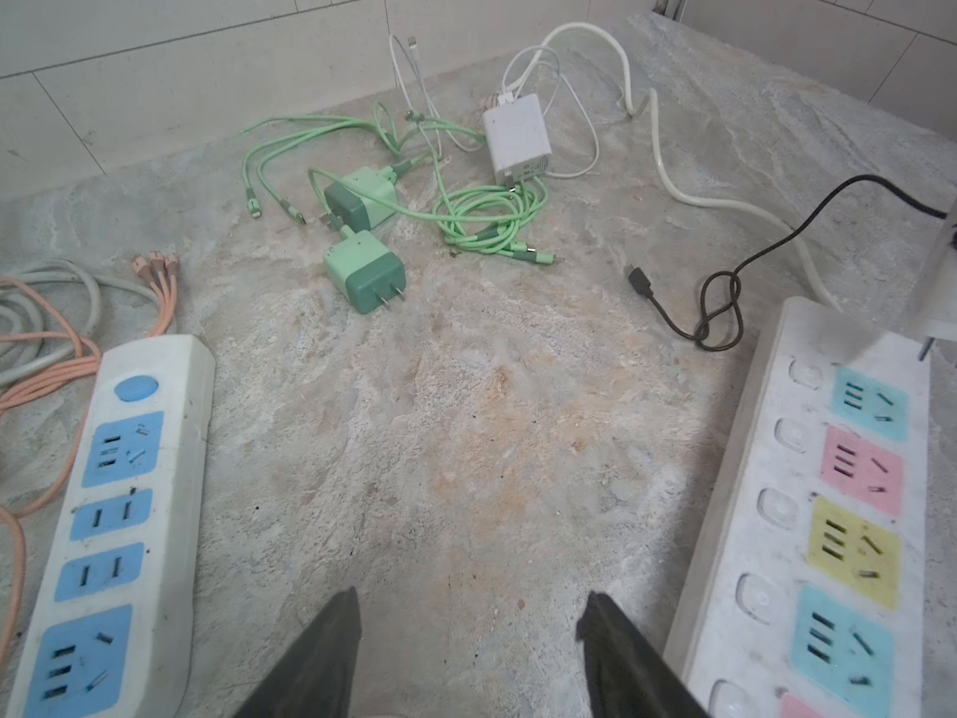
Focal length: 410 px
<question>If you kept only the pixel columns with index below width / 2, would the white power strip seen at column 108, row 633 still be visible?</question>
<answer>Yes</answer>
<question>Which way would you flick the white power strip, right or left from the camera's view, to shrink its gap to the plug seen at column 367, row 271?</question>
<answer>Right</answer>
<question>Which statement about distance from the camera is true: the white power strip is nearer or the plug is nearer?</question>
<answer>The white power strip is nearer</answer>
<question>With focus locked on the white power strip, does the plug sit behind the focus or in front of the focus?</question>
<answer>Behind the focus</answer>
